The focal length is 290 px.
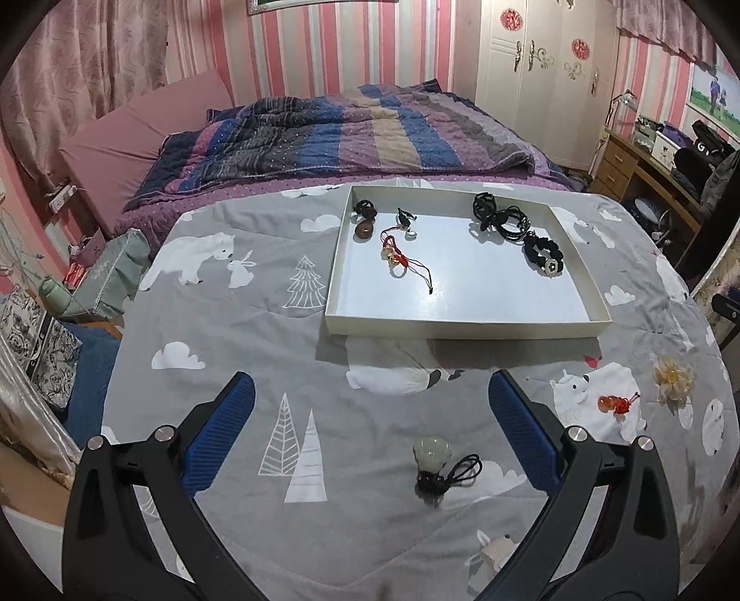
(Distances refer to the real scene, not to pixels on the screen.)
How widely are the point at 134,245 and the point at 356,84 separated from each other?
248.9 centimetres

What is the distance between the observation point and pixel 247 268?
34.7 cm

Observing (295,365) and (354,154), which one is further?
(354,154)

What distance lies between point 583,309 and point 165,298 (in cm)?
55.5

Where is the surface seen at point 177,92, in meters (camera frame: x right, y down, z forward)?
(-1.391, -1.486, 1.325)

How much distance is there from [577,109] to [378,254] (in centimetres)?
286.8

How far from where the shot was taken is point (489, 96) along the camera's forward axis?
6.014 ft

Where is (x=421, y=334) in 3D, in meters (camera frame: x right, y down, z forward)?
(0.052, 0.038, 0.276)

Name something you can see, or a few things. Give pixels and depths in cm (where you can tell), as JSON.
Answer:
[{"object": "white tray", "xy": [463, 326], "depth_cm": 25.9}, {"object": "red cord", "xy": [408, 263]}, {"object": "black scrunchie", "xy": [544, 252], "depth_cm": 35.2}, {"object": "brown pendant", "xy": [364, 230], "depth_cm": 37.9}, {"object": "pale stone pendant", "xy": [431, 453], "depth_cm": 20.8}]

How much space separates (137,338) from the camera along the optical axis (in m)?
0.273

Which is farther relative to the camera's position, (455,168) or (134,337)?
(455,168)

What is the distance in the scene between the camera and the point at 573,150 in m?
2.001

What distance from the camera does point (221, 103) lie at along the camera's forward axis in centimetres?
187.6

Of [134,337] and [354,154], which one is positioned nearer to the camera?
[134,337]

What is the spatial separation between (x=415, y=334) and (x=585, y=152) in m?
3.103

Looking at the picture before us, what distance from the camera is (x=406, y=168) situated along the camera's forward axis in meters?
1.050

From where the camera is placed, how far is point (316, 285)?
32.9cm

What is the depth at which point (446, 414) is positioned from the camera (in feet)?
0.763
